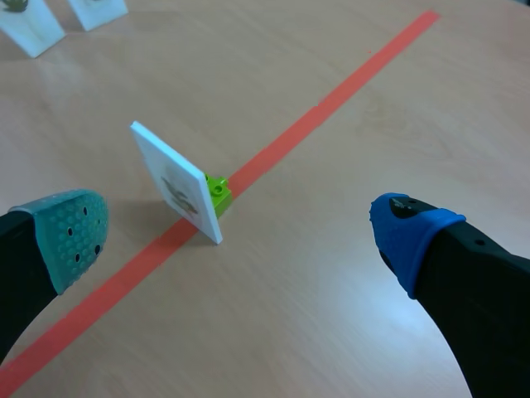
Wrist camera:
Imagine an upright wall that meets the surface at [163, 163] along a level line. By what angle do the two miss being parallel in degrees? 4°
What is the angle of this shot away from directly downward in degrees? 28°
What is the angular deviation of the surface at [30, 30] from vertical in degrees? 10°
